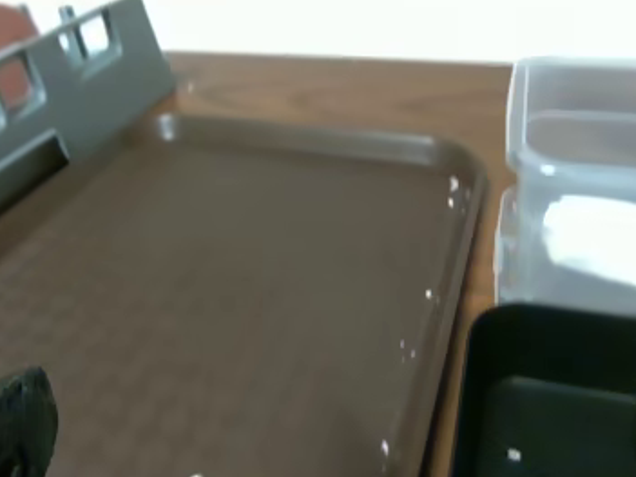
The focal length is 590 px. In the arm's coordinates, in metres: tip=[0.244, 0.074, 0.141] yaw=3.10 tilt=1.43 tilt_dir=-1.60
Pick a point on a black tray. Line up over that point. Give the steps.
Black tray: at (562, 361)
Going straight down, the gripper lands: below the picture
Offset right in the picture ≈ 0.088 m
Offset up in the picture ≈ 0.126 m
Picture right, in the arm's axes = (cos(yaw), sin(yaw)) = (cos(3.10), sin(3.10)) = (-0.999, 0.042)
Picture up, in the arm's axes = (-sin(yaw), cos(yaw)) = (-0.042, -0.999)
Move = offset right × picture right + offset up × picture up = 0.088 × (-0.999, 0.042) + 0.126 × (-0.042, -0.999) = (-0.093, -0.122) m
New position = tip + move = (0.244, 0.074) + (-0.093, -0.122) = (0.151, -0.048) m
Length of the move = √((-0.093)² + (-0.122)²) = 0.153 m
Lined up before the move (within 0.02 m)? 0.153 ≥ 0.02, so no
